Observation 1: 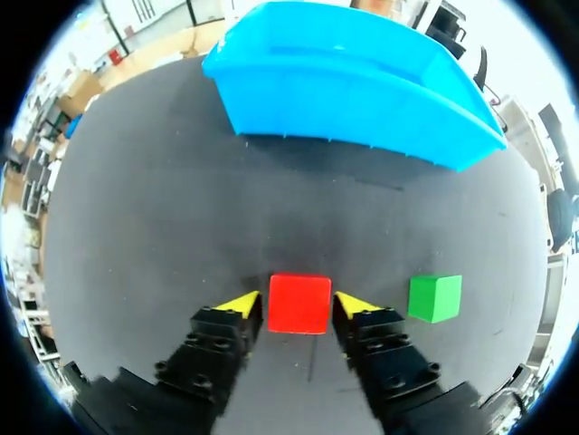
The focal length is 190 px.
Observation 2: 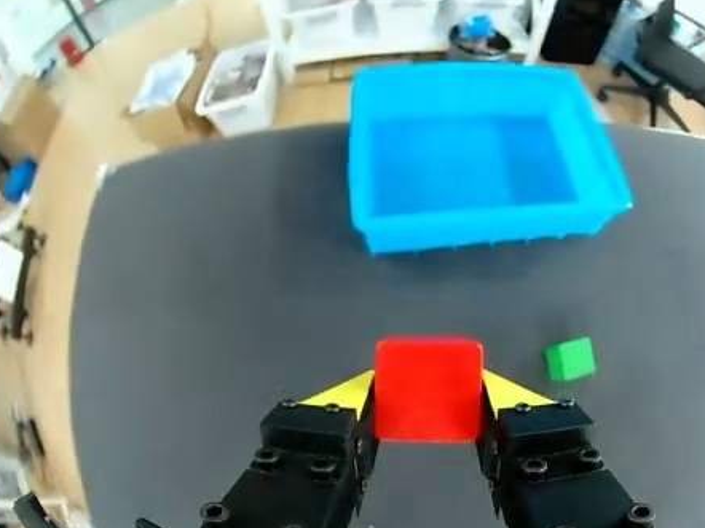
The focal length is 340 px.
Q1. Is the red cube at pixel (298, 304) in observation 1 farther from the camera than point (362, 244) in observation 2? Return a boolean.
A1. false

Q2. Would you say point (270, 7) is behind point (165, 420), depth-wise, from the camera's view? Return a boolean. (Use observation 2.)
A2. true

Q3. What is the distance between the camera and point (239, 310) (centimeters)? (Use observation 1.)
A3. 8.4 cm

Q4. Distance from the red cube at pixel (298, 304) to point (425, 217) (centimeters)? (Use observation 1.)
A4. 12.0 cm

